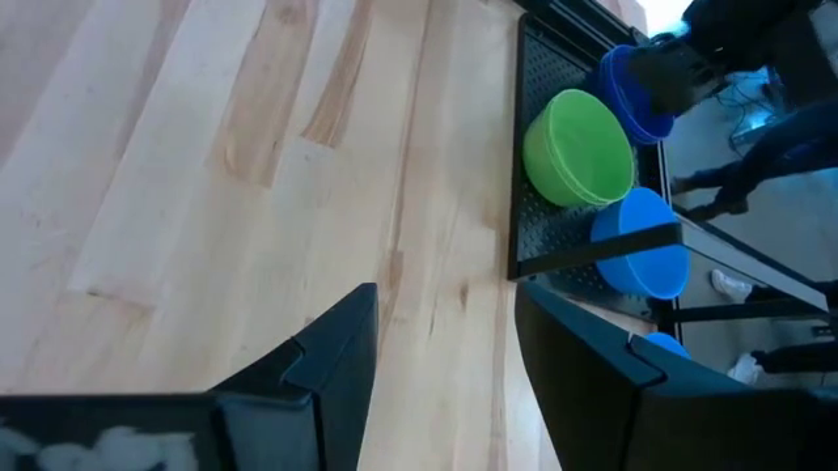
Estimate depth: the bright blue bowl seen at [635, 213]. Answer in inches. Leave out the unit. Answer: 18.9
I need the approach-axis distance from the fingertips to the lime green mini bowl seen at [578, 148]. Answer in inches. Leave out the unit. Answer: 14.7
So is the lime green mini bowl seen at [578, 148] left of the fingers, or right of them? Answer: right
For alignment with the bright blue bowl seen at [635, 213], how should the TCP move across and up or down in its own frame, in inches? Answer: right 9.3, down 3.7
